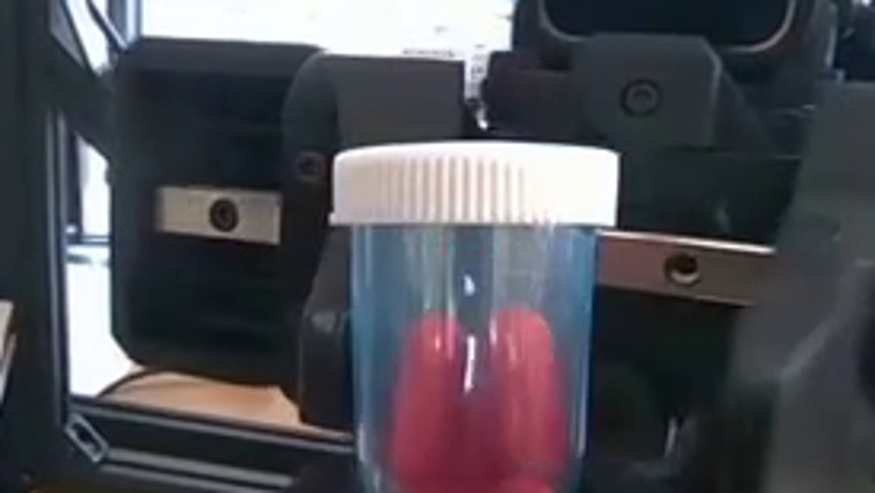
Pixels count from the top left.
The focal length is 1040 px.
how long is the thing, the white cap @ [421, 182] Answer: 26 mm
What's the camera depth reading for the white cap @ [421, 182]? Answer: 91 mm
